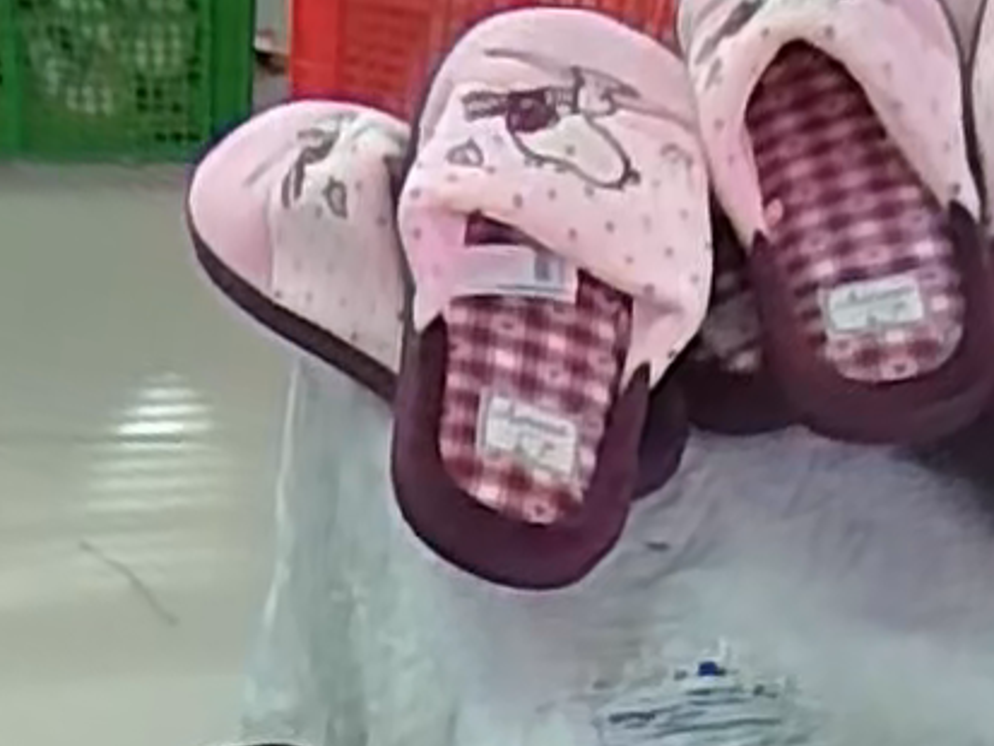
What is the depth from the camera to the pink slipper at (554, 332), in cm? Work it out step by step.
Edge pixels: (561, 6), (546, 590)
Actual size across the view ≈ 19.4 cm
Size in pixels = √((561 - 546)² + (590 - 6)²) = 584 px
Focal length ≈ 1690 px
Depth = focal length · actual size / size in pixels = 1690 · 19.4 / 584 = 56.1 cm
